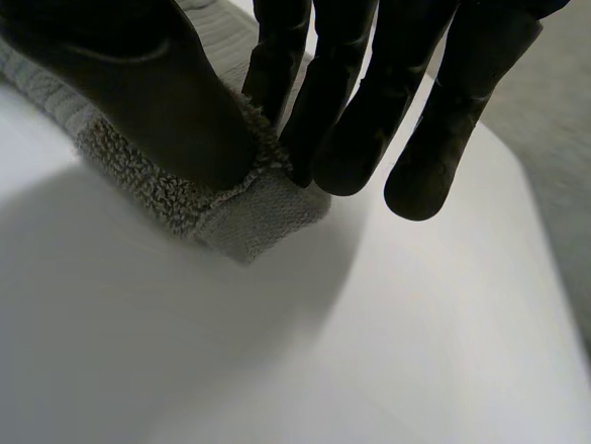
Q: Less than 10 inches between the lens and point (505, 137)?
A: Nope
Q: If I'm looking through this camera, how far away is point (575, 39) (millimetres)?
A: 506
